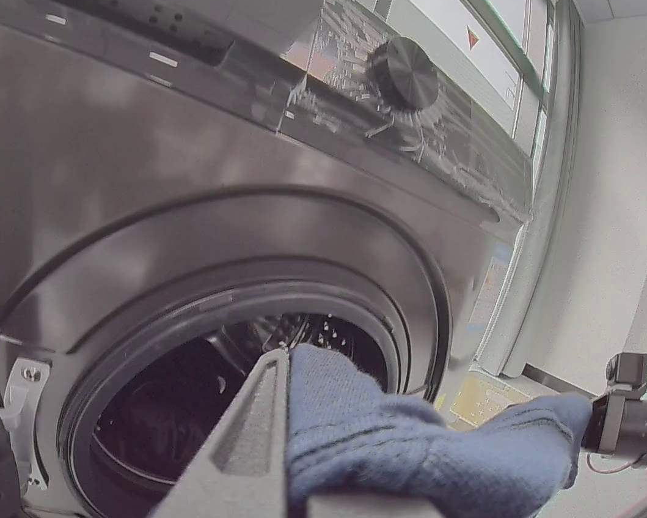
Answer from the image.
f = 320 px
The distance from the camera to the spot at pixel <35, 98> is 10.3 cm.
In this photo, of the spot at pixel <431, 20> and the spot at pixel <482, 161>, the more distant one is the spot at pixel <431, 20>.
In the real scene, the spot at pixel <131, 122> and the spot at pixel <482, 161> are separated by 30.7 cm, point to point.
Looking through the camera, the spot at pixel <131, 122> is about 13.3 cm away.
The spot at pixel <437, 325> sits 35.0 cm from the camera.
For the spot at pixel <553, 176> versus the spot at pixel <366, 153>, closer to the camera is the spot at pixel <366, 153>.
